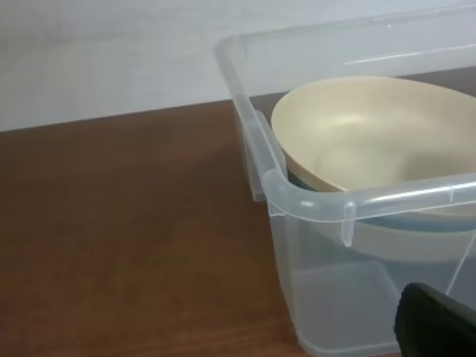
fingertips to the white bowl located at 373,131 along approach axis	308 millimeters
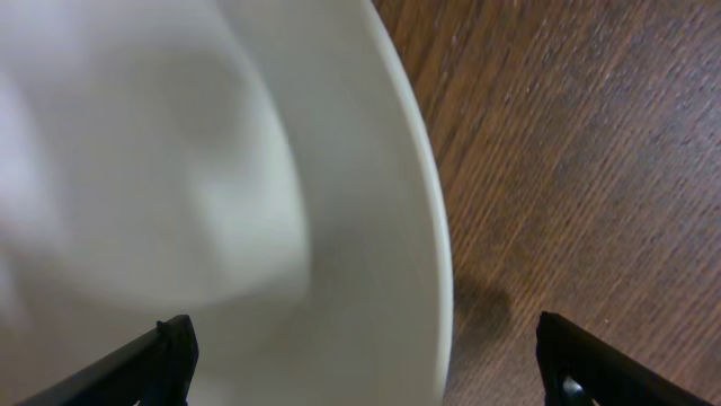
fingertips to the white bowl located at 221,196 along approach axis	40 millimeters
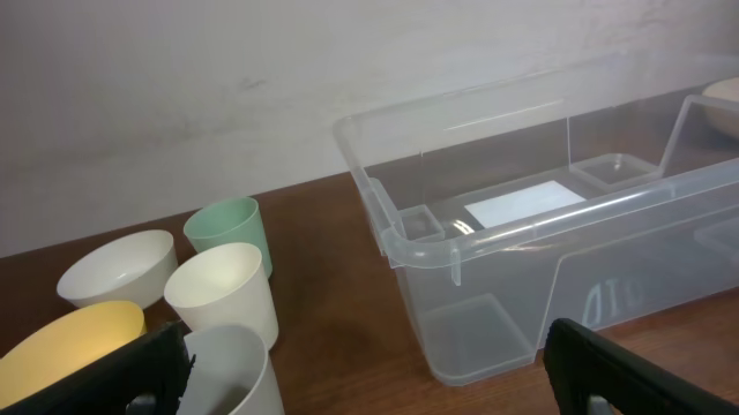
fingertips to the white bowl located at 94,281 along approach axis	266 millimeters
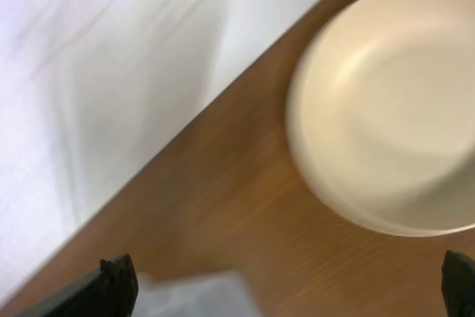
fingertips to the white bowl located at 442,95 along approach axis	212 millimeters
